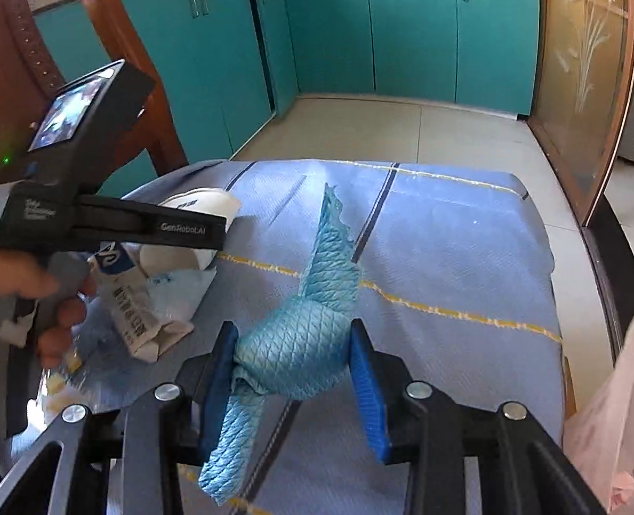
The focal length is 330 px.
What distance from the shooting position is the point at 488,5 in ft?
3.33

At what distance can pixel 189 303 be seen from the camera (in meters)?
0.21

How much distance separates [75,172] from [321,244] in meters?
0.12

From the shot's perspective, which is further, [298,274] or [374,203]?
[374,203]

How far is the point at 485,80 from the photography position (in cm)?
129.5

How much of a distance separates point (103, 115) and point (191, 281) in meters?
0.13

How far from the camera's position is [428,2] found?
1112 mm

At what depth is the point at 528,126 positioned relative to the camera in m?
1.34

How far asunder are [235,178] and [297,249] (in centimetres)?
14.3

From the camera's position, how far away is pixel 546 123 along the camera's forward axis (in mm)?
1147

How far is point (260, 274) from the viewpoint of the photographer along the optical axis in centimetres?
24.7

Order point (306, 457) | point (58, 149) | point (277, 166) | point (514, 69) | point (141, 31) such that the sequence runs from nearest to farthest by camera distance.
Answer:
point (58, 149)
point (306, 457)
point (277, 166)
point (141, 31)
point (514, 69)

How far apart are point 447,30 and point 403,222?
1.48 m

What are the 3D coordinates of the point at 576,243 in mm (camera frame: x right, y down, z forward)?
(812, -35, 789)

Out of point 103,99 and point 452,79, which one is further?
point 452,79

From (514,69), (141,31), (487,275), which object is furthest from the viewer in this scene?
(514,69)

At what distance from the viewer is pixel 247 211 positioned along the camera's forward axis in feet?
1.00

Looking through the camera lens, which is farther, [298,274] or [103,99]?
[298,274]

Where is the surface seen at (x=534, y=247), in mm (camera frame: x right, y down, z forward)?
(178, -7, 226)

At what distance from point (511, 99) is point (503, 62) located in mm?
207

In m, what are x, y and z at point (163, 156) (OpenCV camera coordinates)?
(-0.182, -0.120, 0.349)

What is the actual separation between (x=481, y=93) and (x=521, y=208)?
1.49 metres

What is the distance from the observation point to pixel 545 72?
1.08m
